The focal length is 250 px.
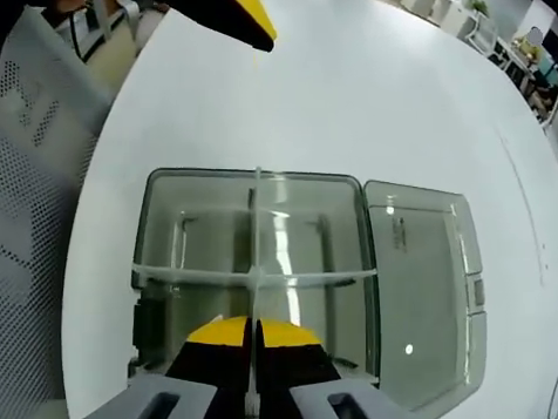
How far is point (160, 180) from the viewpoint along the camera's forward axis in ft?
0.387

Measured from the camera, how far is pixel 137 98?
0.196 meters

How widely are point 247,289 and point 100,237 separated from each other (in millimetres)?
111

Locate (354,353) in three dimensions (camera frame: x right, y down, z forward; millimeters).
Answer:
(45, 81, 120)

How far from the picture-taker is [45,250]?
0.135 m

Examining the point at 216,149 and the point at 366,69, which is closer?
the point at 216,149

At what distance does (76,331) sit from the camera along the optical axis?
11.2 centimetres

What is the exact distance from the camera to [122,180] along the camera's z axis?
0.530ft

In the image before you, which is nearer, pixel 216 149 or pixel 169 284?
pixel 169 284

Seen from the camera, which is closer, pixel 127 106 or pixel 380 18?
pixel 127 106

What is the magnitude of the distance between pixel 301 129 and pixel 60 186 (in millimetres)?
221

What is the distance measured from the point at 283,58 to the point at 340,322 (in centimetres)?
26.7

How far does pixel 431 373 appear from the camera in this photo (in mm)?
115

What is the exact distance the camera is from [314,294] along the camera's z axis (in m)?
0.151

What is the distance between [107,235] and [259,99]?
0.173 meters

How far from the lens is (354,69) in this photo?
261mm

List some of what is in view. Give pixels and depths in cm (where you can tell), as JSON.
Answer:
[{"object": "plastic box", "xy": [144, 227], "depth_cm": 10.6}, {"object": "clear divider", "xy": [256, 221]}]

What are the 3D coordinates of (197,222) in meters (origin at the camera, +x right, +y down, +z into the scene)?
(-0.053, 0.009, 0.156)
